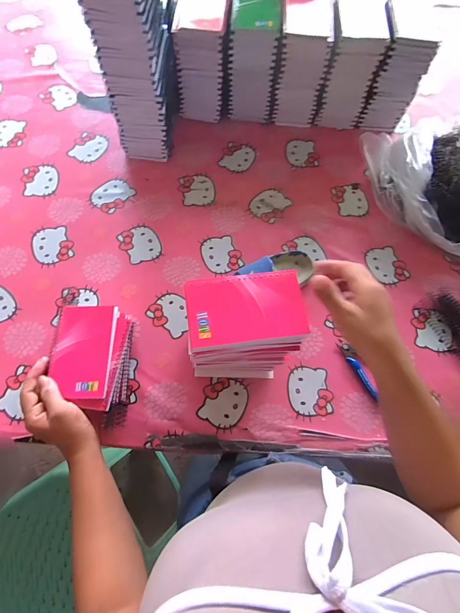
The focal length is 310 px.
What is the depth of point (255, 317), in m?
0.35
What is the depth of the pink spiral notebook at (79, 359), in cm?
44.4
